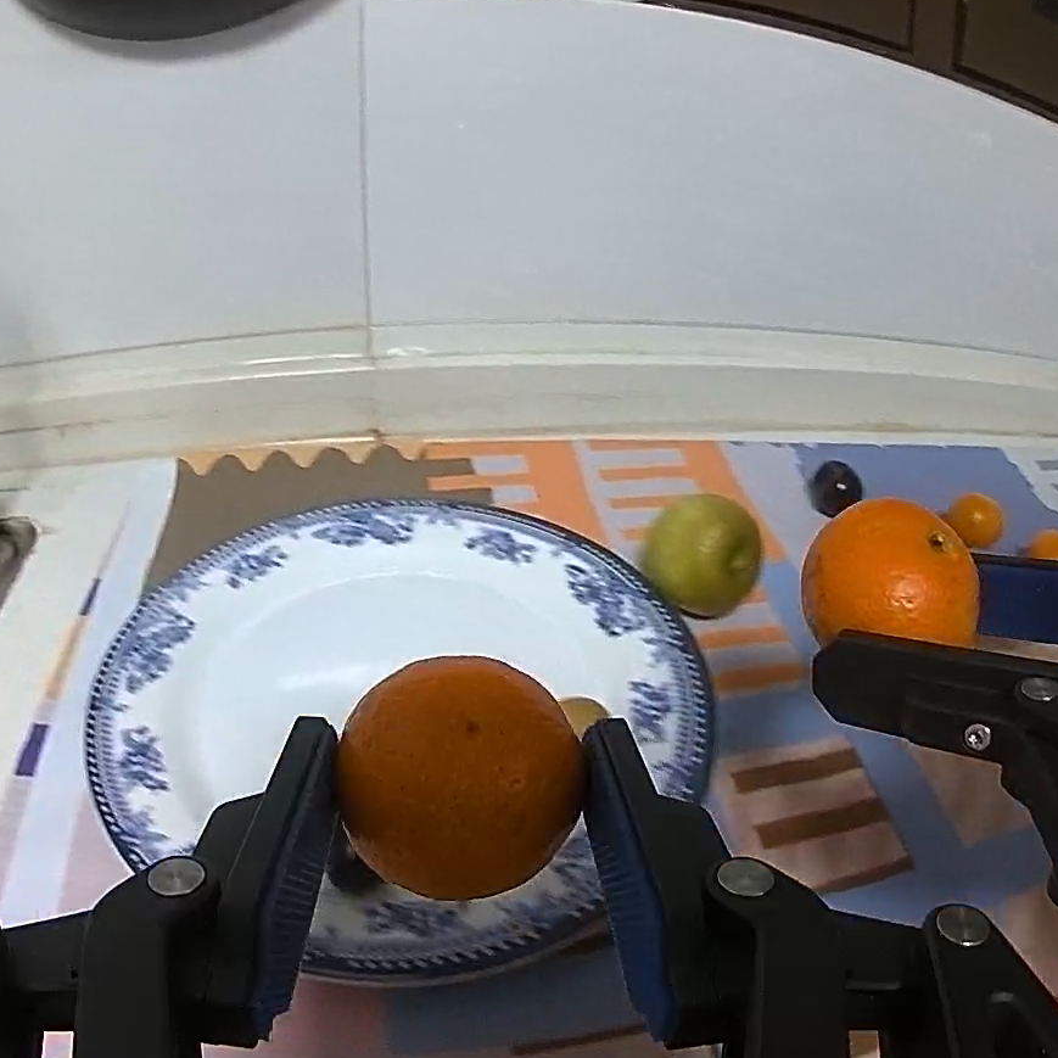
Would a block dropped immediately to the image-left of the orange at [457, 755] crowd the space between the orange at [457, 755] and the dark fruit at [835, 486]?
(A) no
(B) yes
(A)
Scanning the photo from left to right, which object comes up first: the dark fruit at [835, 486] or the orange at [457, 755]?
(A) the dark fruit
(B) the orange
(B)
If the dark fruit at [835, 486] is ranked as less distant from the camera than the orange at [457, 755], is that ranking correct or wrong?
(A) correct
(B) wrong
(B)
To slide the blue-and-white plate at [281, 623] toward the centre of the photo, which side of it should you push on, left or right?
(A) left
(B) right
(A)
